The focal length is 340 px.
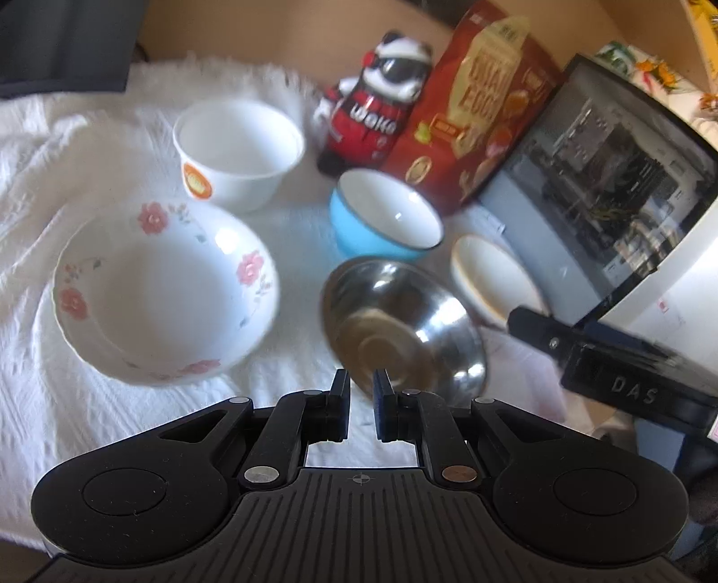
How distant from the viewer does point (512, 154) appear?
0.558 meters

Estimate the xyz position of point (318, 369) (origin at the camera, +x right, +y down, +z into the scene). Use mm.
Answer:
(-35, 63, 283)

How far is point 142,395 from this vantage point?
0.198m

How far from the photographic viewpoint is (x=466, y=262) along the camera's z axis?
426mm

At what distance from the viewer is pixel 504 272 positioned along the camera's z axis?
0.449 meters

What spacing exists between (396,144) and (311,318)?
29.6 cm

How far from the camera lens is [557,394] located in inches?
15.06

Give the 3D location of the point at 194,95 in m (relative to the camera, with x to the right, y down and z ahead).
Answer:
(-0.229, -0.279, 0.365)

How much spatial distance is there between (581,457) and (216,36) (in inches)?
22.68

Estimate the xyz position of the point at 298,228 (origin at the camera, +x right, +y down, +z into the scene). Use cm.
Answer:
(-7.2, -8.0, 38.7)

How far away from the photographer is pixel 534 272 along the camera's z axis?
513 mm

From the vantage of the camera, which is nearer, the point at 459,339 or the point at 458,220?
the point at 459,339

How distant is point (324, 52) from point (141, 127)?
0.296 meters

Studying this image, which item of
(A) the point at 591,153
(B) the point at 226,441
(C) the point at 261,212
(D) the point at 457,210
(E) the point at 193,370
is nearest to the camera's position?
(B) the point at 226,441

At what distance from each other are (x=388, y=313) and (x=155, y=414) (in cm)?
24.2

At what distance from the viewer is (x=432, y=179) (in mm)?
488

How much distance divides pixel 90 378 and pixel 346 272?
0.752ft

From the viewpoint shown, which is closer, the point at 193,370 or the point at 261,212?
the point at 193,370

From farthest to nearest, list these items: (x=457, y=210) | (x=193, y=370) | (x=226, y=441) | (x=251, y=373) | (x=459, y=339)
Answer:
(x=457, y=210) > (x=459, y=339) > (x=251, y=373) > (x=193, y=370) > (x=226, y=441)

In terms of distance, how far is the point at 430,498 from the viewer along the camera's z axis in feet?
0.174

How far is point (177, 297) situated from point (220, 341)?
0.189 feet

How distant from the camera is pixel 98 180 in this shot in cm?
26.3

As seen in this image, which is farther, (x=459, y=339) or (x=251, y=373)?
(x=459, y=339)
